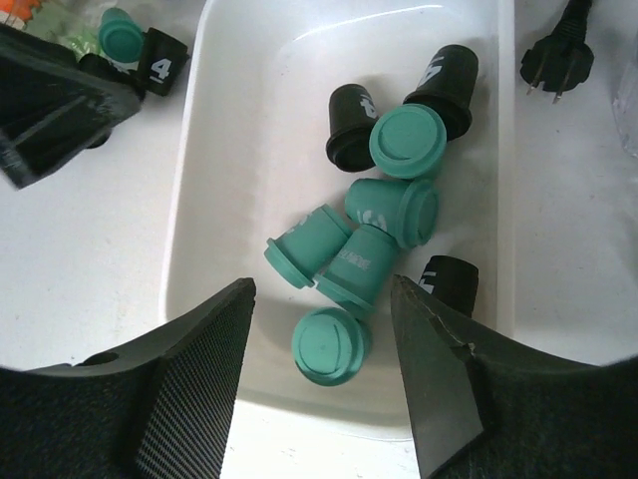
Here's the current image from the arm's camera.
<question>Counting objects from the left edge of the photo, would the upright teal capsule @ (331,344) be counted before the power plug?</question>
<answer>Yes.</answer>
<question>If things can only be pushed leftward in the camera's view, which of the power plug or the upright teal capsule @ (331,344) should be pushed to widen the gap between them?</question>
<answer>The upright teal capsule.</answer>
